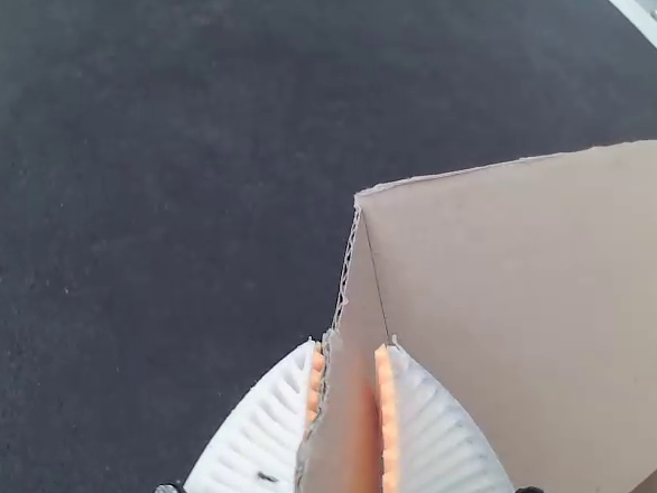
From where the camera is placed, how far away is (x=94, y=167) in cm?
31.8

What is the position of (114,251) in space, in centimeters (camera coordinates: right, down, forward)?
(-10.7, 0.2, 29.2)

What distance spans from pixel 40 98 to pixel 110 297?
15.3cm

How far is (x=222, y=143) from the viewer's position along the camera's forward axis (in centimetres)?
34.9

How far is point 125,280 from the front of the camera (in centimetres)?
28.5

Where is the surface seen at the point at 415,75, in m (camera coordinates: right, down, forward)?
(0.062, -0.124, 0.433)

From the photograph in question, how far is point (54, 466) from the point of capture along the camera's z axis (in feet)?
0.74

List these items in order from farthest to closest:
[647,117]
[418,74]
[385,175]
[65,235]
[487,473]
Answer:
1. [647,117]
2. [418,74]
3. [385,175]
4. [65,235]
5. [487,473]

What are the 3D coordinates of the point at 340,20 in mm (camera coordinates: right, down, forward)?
(8, -175, 451)

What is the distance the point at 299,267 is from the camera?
0.31m

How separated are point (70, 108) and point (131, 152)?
0.06 m

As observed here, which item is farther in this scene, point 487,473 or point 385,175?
point 385,175

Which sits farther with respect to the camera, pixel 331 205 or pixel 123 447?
pixel 331 205

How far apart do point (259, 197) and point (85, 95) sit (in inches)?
5.26

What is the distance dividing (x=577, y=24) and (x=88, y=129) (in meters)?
0.50

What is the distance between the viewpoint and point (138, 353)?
26.6 cm

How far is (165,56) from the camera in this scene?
0.38 meters

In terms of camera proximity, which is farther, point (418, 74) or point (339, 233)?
point (418, 74)

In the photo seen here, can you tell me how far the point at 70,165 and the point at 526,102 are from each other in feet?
1.10

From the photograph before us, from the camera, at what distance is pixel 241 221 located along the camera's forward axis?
322 millimetres

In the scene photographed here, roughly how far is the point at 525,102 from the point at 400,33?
0.368ft

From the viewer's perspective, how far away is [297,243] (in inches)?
12.68

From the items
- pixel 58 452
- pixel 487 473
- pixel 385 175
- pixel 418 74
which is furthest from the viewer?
pixel 418 74
